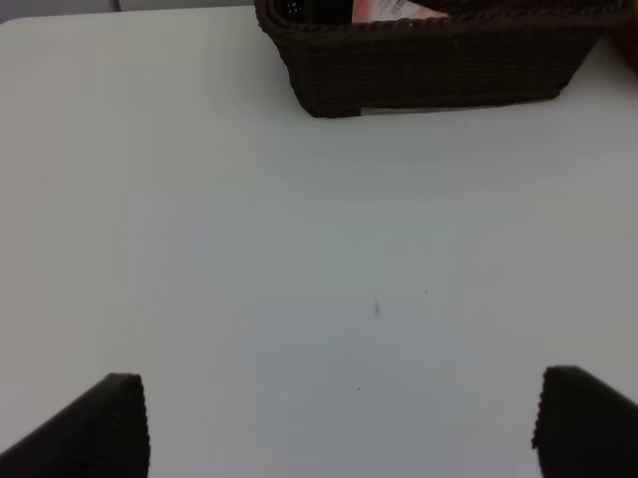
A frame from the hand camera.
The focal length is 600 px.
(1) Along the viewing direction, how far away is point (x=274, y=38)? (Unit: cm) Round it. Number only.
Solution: 46
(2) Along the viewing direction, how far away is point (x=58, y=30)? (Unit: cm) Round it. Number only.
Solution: 62
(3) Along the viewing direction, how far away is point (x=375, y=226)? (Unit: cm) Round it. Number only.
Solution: 46
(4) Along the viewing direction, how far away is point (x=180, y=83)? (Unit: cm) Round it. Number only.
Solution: 57
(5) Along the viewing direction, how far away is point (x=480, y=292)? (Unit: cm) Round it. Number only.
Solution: 43
